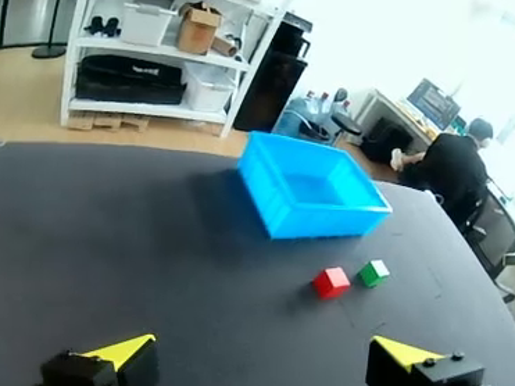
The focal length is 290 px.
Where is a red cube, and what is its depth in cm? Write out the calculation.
Location: (331, 282)
Opposite edges: (319, 295), (343, 271)
Span in pixels = √((343 − 319)² + (295 − 271)²) = 34 px
Physical span ≈ 4.4 cm
Depth = focal length × physical span ÷ span in pixels = 290 × 4.4 ÷ 34 = 37.5 cm
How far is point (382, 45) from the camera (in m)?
2.163
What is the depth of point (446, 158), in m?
1.622
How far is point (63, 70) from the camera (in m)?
1.755
